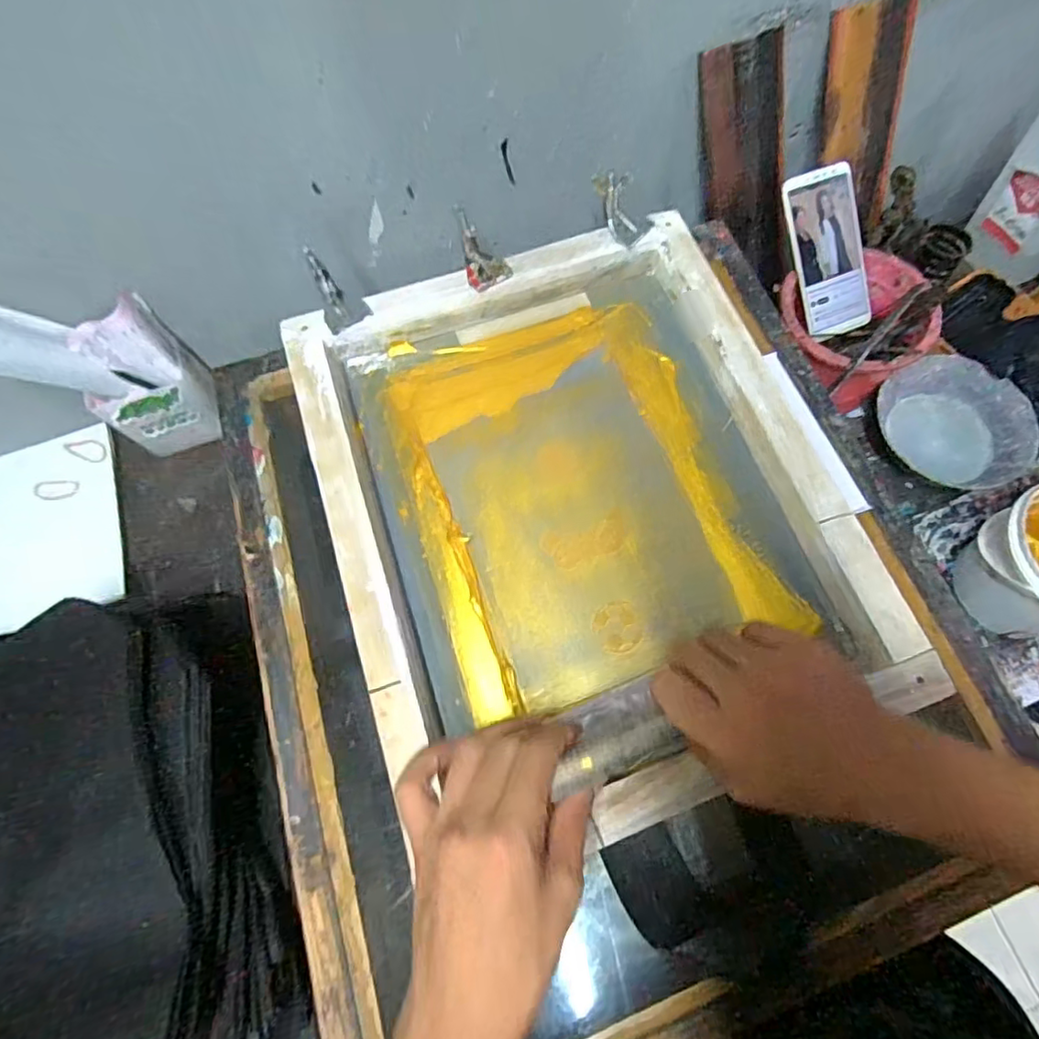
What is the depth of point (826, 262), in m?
0.595
